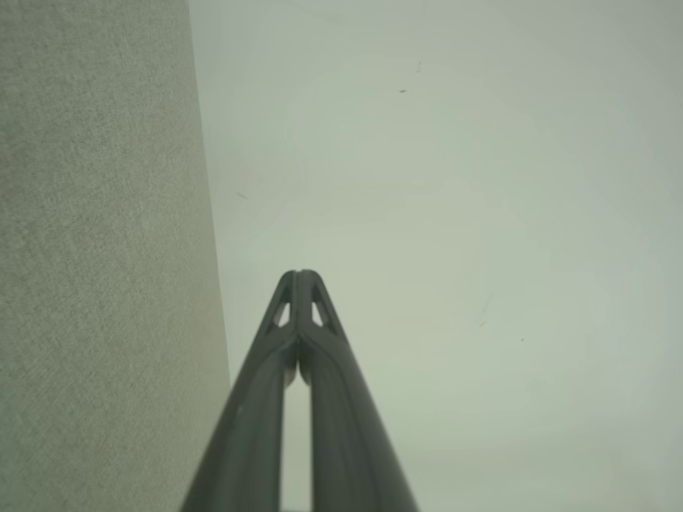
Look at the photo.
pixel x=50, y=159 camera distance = 11.4 cm.
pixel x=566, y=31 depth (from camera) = 45.4 cm.
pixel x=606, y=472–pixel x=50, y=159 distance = 128.4 cm.
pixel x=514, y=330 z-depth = 77.7 cm.
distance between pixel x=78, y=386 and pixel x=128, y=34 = 17.1 cm.
